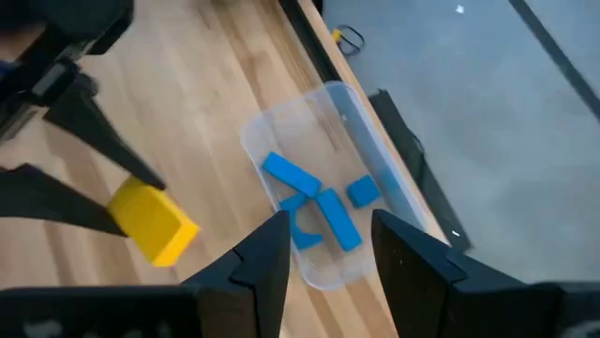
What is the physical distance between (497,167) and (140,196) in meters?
1.57

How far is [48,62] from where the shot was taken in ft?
0.51

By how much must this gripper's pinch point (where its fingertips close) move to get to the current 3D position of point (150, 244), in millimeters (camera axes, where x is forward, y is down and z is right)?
(63, 24, -99)

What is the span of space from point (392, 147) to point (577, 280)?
1.45m

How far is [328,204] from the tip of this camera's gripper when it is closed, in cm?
26.6

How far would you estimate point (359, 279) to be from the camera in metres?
0.38

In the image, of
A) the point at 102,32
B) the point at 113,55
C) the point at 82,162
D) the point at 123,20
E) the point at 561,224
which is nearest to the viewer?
the point at 102,32

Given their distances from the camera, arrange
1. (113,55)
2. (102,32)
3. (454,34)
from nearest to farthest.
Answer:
(102,32) → (113,55) → (454,34)

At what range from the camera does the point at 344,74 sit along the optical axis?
43.8cm

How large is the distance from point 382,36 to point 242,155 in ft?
4.59

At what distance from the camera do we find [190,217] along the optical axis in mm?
386

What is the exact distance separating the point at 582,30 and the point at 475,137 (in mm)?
887

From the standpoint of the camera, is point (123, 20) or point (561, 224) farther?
point (561, 224)

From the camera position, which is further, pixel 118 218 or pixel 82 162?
pixel 82 162

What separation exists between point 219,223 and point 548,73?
184.8cm

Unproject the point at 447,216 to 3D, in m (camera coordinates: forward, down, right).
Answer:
(0.763, 0.117, 0.357)

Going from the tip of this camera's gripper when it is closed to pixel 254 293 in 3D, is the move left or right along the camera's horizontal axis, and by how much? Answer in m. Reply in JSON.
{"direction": "left", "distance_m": 0.021}

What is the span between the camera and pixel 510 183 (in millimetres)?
1382

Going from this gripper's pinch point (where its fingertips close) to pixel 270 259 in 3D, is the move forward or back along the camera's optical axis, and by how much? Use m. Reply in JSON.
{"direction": "back", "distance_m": 0.038}

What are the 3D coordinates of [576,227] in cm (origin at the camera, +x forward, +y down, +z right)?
(134.3, 25.7, 120.4)

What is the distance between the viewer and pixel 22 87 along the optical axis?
14.9 centimetres

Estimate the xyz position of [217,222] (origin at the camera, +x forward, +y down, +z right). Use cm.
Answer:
(38.6, 6.7, -11.2)

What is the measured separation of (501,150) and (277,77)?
137.4 centimetres

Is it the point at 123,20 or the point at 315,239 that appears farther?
the point at 315,239

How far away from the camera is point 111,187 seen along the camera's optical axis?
1.288 ft

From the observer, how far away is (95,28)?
0.15 metres

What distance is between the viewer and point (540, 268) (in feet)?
4.24
